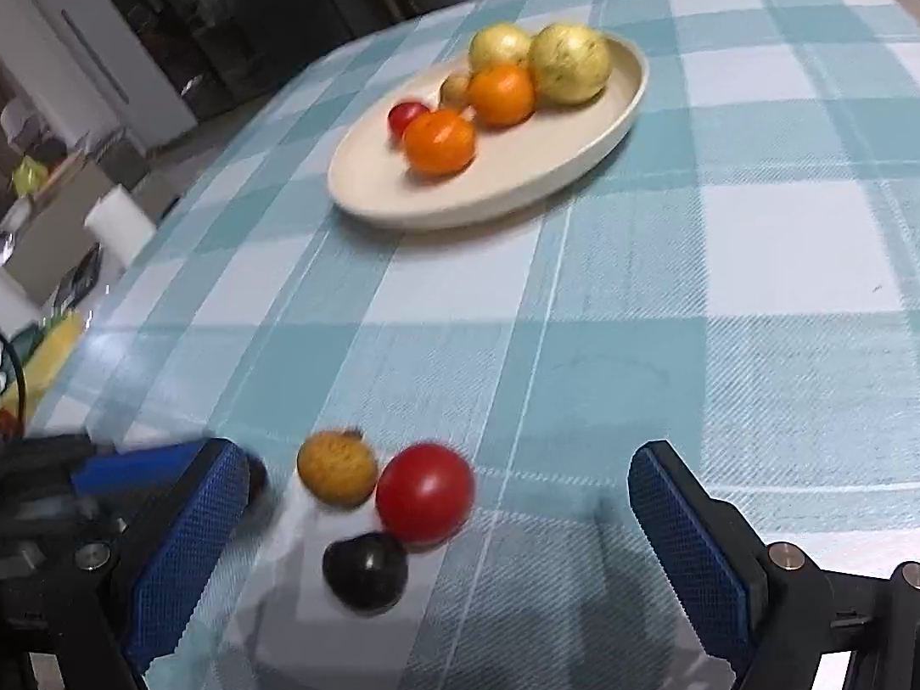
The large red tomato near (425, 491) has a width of 3 cm.
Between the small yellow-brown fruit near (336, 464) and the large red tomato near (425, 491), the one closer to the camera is the large red tomato.
